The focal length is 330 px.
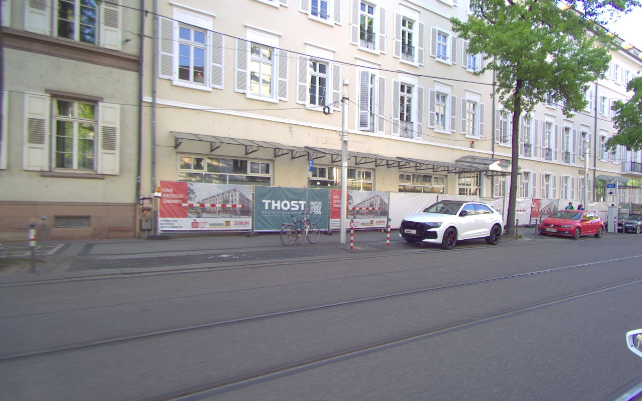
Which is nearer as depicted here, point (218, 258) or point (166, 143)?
point (218, 258)

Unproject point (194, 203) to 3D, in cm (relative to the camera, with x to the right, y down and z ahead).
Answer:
(-483, 0, 1230)

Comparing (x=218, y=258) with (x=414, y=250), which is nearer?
(x=218, y=258)

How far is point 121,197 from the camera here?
38.0ft

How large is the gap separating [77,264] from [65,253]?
4.79 ft

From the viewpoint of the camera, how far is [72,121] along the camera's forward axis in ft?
36.0

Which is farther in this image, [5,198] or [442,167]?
[442,167]

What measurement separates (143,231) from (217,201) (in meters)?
2.74

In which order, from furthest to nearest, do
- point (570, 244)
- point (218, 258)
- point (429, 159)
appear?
point (429, 159)
point (570, 244)
point (218, 258)

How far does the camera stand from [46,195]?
10524 mm

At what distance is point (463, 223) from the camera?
489 inches

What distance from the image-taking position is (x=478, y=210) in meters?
13.3

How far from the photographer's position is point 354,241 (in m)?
12.1

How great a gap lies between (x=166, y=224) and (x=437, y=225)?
9694 millimetres

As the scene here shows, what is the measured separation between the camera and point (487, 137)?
22.2 m

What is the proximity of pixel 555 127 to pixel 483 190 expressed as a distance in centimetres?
1077

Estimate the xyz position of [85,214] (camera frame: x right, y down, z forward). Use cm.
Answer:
(-800, 38, 1106)

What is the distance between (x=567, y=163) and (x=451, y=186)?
48.6ft

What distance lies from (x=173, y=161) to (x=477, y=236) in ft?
43.1

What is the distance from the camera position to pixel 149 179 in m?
11.9

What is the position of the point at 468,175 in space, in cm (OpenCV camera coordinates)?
(949, -171, 2145)

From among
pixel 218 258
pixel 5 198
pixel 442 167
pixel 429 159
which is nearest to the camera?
pixel 218 258

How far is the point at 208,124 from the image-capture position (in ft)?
42.5
